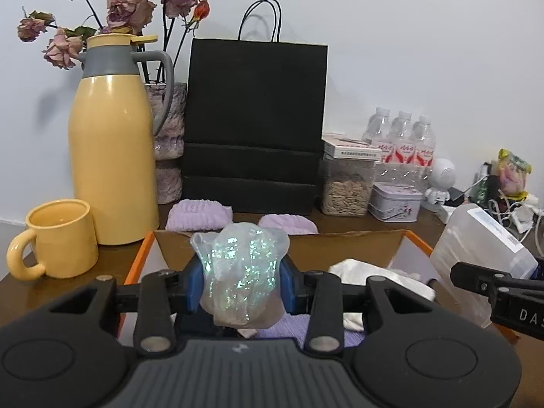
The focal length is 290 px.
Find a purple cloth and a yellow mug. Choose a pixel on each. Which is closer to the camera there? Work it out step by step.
Purple cloth: at (190, 215), depth ≈ 41.2 cm
Yellow mug: at (61, 227), depth ≈ 29.4 cm
Comparison: 29.4 < 41.2
Answer: yellow mug
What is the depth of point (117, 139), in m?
0.365
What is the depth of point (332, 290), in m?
0.091
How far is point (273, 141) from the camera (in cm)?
51.9
